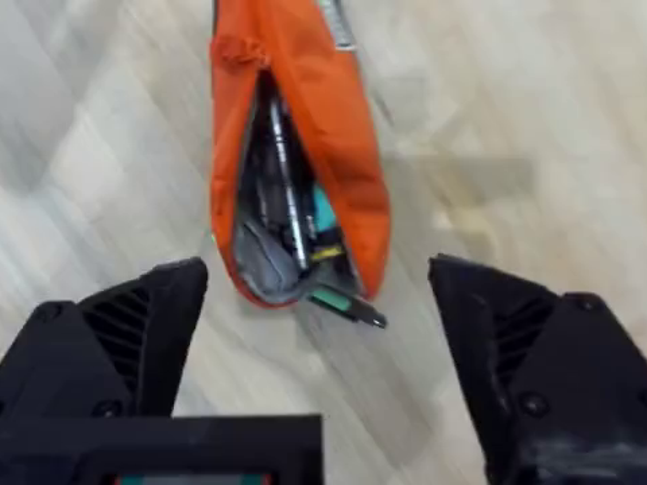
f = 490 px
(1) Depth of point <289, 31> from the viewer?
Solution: 10.0 in
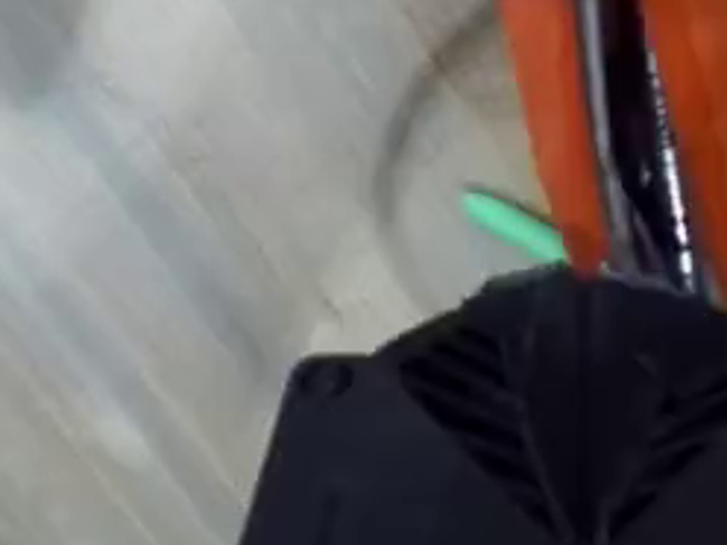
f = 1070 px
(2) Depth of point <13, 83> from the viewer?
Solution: 14.3 in
